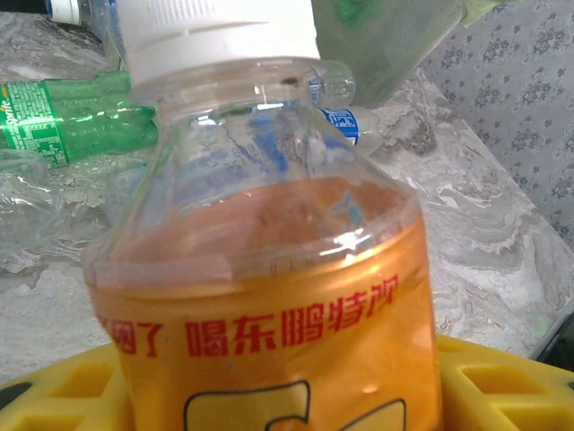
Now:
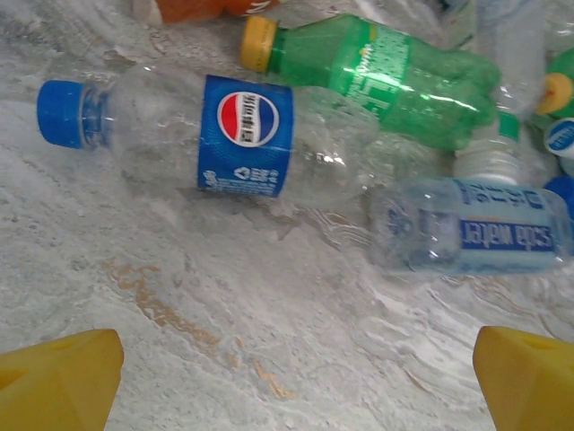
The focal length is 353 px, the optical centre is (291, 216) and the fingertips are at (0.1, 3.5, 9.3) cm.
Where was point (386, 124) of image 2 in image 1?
[73, 152]
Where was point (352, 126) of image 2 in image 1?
[7, 167]
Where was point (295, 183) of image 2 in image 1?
out of view
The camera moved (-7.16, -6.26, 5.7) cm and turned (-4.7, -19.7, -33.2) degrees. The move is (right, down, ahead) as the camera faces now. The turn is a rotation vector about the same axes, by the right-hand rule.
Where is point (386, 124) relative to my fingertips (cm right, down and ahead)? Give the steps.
In image 1: (73, 152)
Lens distortion: small
With the camera's turn undone = (73, 152) rotated by (4.7, 19.7, 33.2) degrees = (276, 64)
Parallax in x = 276 − 386 = -110 px
Pixels from centre = 276 − 291 = -15 px
Depth = (focal length × move right − pixels from centre × move ahead) / parallax = (353 × (-7.16) − (-15) × 5.7) / (-110) = (-2527.48 − (-85.5)) / (-110) = -2441.98 / (-110) = 22.2 cm
Right of the camera = (x − centre x) × depth / focal length = (386 − 291) × 22.2 / 353 = 6.0 cm
Down from the camera = (y − centre y) × depth / focal length = (124 − 216) × 22.2 / 353 = -5.8 cm
Offset = (right, down, depth) − fingertips = (6.0, -5.8, 22.2) − (0.1, 3.5, 9.3) = (5.9, -9.3, 12.9) cm
Between the fingers? no
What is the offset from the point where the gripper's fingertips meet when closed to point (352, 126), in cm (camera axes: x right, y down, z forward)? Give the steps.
In image 1: (7, 167)
Lens distortion: small
With the camera's turn undone = (7, 167) rotated by (4.7, 19.7, 33.2) degrees = (225, 51)
Parallax in x = 225 − 352 = -127 px
Pixels from centre = 225 − 291 = -66 px
Depth = (focal length × move right − pixels from centre × move ahead) / parallax = (353 × (-7.16) − (-66) × 5.7) / (-127) = (-2527.48 − (-376.2)) / (-127) = -2151.28 / (-127) = 16.9 cm
Right of the camera = (x − centre x) × depth / focal length = (352 − 291) × 16.9 / 353 = 2.9 cm
Down from the camera = (y − centre y) × depth / focal length = (126 − 216) × 16.9 / 353 = -4.3 cm
Offset = (right, down, depth) − fingertips = (2.9, -4.3, 16.9) − (0.1, 3.5, 9.3) = (2.8, -7.8, 7.6) cm
Between the fingers? no
